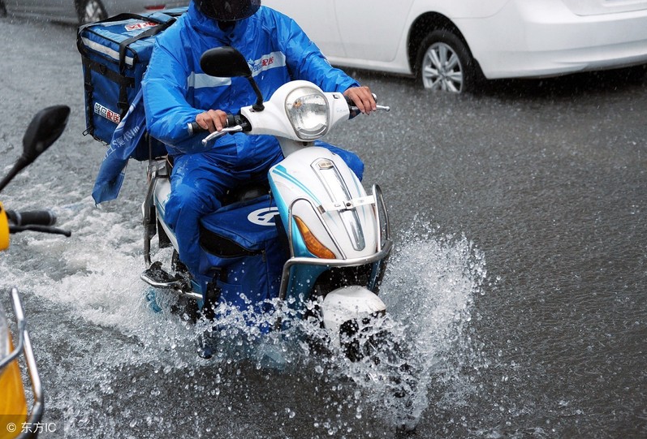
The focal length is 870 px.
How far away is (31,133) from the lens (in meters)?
2.31

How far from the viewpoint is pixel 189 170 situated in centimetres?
391

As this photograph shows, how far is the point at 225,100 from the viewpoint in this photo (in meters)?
3.97

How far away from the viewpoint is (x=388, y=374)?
11.0ft

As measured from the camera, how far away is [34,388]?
2.27 metres

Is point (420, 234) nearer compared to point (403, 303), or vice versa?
point (403, 303)

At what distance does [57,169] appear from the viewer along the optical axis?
732cm

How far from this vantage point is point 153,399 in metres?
3.85

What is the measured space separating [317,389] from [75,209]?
319 cm

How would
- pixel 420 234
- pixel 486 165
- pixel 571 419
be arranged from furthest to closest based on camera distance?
pixel 486 165, pixel 420 234, pixel 571 419

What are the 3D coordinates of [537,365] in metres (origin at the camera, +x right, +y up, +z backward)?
(0.95, -0.65, -3.88)

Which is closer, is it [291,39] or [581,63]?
[291,39]

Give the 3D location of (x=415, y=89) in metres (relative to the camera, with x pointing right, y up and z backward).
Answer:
(0.92, 1.31, -8.75)

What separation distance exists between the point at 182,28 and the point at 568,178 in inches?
129

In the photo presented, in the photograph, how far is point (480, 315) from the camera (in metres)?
4.38

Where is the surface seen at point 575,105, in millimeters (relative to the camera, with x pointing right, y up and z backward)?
(2228, 1013, -7702)

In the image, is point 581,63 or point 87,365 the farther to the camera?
point 581,63

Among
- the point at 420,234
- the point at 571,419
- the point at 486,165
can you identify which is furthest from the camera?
the point at 486,165

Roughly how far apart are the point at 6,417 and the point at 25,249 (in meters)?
3.67

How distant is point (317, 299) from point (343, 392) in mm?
551

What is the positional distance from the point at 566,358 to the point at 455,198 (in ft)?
7.20

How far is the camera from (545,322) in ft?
14.0

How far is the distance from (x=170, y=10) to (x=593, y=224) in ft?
9.31
